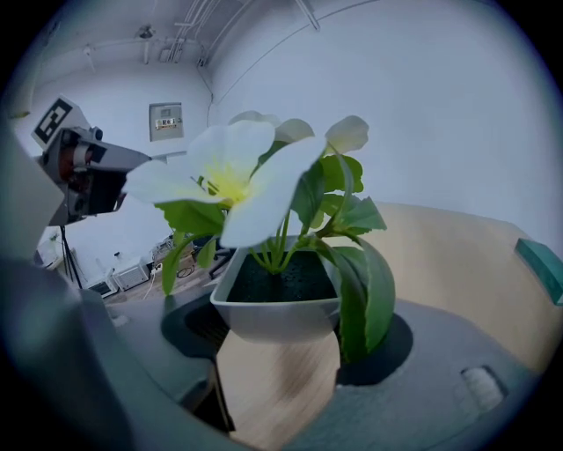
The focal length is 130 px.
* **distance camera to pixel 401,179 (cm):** 52.7
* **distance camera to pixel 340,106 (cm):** 58.5
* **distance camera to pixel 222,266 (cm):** 130.9
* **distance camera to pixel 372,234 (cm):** 31.9
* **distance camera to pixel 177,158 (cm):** 136.6
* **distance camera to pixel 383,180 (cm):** 59.4
